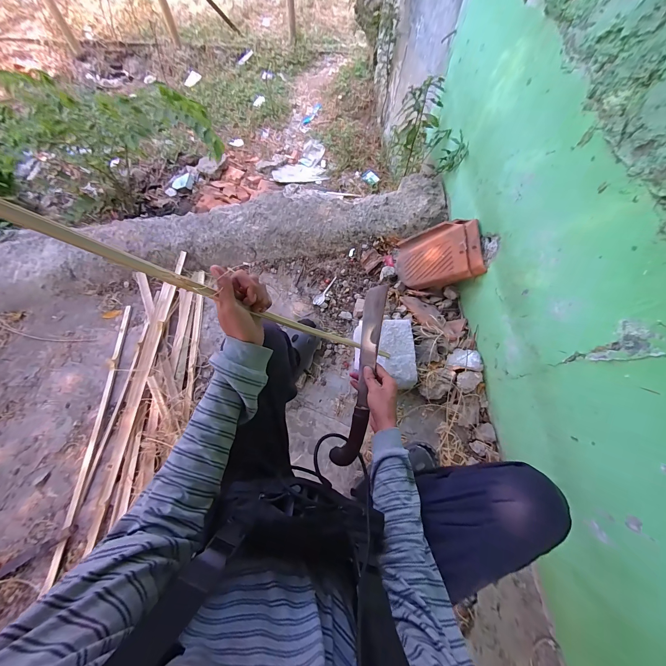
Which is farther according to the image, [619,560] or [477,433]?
[477,433]

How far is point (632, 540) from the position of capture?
53.6cm

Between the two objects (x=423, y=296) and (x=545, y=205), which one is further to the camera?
(x=423, y=296)

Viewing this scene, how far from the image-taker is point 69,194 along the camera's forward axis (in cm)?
191.1

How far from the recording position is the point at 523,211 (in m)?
0.766

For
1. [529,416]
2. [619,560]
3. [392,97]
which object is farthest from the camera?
[392,97]

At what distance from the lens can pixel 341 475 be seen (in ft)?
2.953

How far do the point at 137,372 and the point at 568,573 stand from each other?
1.329m

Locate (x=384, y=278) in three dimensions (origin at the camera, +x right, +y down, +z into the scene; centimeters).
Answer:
(20.1, -21.4, 113.3)

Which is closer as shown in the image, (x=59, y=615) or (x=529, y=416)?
(x=59, y=615)

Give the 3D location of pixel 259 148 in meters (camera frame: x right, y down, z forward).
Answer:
(-0.526, -1.324, 2.086)

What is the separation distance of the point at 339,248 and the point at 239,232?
410 mm

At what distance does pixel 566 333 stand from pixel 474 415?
1.375ft

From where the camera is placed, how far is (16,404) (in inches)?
39.41

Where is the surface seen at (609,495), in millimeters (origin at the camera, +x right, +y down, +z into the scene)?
(548, 323, 577)

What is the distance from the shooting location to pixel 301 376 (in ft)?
3.351

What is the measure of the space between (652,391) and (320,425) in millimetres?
783

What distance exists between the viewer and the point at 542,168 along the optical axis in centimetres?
69.2

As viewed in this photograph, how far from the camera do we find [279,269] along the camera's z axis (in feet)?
3.935

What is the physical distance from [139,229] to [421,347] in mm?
1191

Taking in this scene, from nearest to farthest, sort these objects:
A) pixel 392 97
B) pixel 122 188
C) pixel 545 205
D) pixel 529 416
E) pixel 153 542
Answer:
pixel 153 542
pixel 545 205
pixel 529 416
pixel 122 188
pixel 392 97

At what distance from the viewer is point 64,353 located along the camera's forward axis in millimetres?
1056

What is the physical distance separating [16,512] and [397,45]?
2.632m
